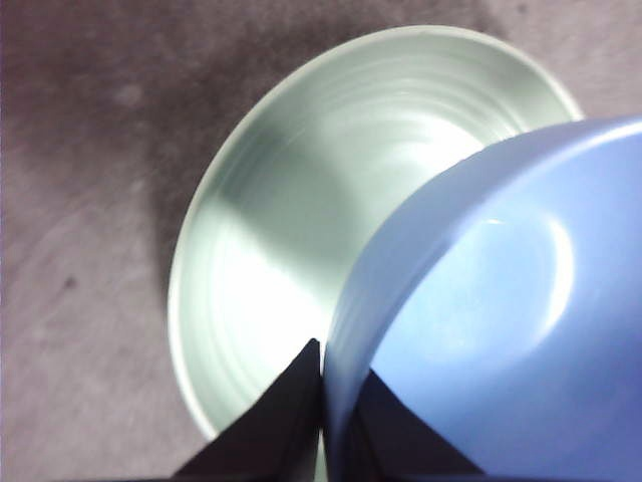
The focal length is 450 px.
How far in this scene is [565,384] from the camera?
0.163 meters

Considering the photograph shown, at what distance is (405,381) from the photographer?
15.6cm

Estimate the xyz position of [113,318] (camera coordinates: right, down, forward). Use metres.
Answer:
(-0.082, 0.030, 0.175)

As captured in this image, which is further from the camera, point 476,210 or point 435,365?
point 435,365

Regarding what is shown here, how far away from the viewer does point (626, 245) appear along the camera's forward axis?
14.5cm

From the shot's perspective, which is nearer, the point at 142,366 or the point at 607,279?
the point at 607,279

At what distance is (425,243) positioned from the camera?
0.081 m

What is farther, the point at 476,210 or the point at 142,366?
the point at 142,366

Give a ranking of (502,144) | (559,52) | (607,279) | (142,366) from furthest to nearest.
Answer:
(559,52) > (142,366) > (607,279) > (502,144)

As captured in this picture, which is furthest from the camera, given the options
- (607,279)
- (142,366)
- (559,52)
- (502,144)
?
(559,52)

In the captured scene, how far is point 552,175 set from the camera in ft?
0.417

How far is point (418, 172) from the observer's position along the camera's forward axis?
198 mm

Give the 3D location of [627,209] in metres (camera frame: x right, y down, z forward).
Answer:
(0.087, -0.009, 0.133)

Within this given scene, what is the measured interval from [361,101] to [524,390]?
12.3 centimetres

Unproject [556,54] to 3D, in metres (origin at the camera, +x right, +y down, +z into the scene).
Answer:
(0.106, -0.087, 0.213)

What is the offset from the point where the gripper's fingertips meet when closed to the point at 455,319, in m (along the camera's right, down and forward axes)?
(0.044, -0.002, 0.037)

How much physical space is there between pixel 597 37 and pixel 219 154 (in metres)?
0.191

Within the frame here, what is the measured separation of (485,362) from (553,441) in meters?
0.034

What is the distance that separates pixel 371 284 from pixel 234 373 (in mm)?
115

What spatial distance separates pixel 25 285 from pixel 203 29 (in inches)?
4.31

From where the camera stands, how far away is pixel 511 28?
201mm

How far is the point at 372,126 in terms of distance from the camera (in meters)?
0.185

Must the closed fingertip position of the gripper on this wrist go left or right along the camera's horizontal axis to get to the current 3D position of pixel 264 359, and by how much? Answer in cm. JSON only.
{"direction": "left", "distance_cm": 2.8}

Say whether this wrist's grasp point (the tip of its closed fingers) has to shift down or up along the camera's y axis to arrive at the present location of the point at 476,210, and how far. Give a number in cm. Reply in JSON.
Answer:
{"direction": "up", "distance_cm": 3.5}

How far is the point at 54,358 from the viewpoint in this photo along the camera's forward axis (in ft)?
0.561

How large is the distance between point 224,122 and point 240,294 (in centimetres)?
6.7

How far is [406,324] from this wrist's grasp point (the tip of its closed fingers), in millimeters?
40
